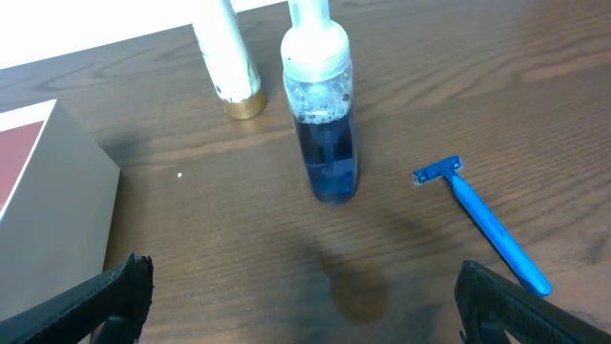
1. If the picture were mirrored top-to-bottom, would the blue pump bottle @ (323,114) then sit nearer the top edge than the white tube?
yes
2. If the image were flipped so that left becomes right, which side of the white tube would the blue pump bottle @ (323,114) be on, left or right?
left
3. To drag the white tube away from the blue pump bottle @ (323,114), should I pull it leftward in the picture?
yes
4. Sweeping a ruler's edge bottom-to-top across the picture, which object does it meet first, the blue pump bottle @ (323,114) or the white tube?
the blue pump bottle
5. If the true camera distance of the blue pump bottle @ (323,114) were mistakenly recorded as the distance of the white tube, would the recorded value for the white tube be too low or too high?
too low
